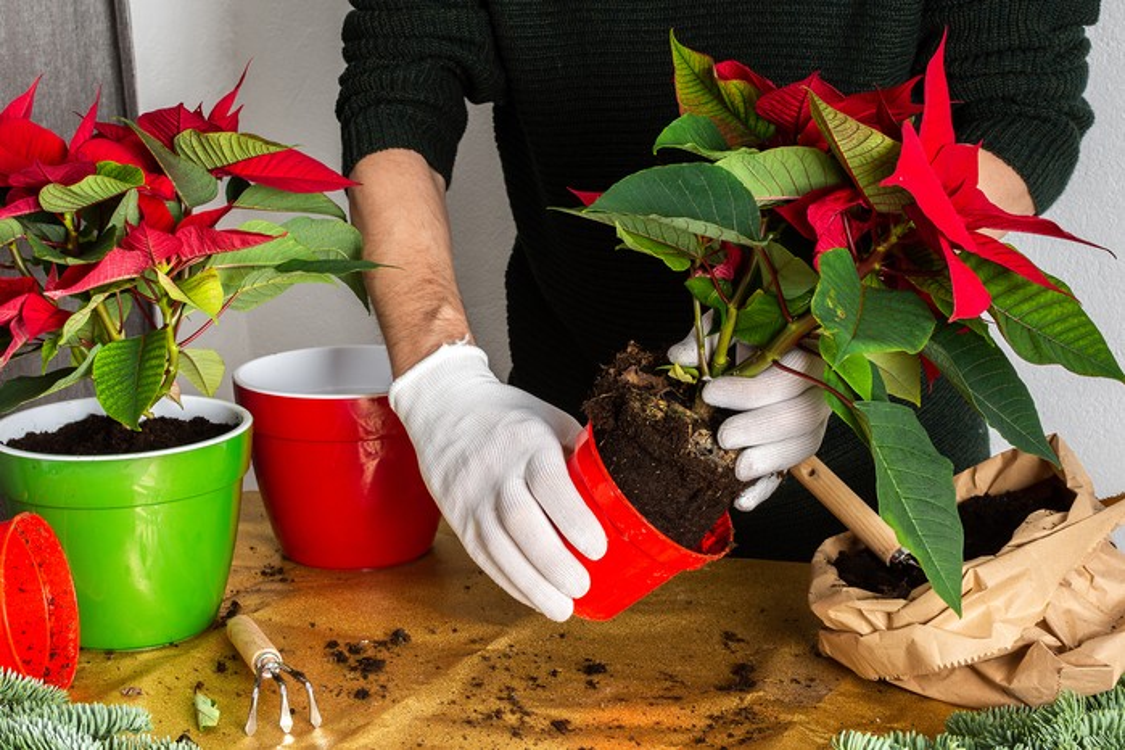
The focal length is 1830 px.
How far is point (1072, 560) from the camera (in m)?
1.032
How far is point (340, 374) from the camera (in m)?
1.295
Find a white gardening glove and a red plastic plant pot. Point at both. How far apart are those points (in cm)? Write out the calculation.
White gardening glove: at (499, 477), depth ≈ 109.9 cm
Red plastic plant pot: at (335, 459), depth ≈ 118.8 cm
Gap in the image plane ≈ 11.0 cm
Depth gap = 118.8 - 109.9 = 8.9 cm
Straight-line distance = √(gap in the image plane² + depth gap²) = √(11.0² + 8.9²) = 14.1 cm
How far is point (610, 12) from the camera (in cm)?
132.3
